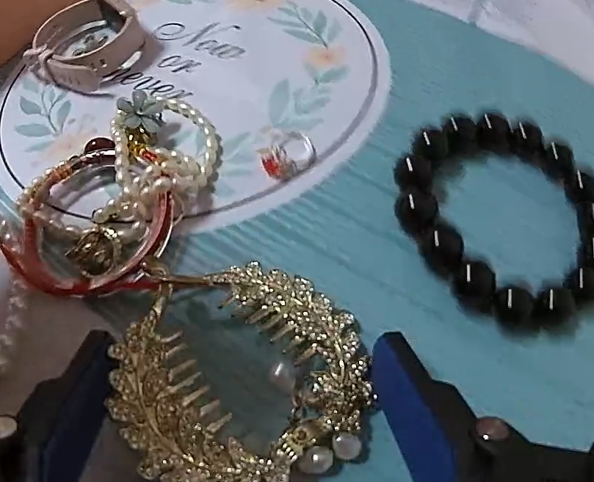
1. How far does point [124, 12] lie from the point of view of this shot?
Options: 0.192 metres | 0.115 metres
0.192 metres
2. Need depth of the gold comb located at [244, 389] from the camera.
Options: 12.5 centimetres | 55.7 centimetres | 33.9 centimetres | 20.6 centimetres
12.5 centimetres
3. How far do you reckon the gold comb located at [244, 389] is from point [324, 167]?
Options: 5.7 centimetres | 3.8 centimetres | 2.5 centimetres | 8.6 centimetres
8.6 centimetres
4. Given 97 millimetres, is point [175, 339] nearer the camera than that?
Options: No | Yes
No
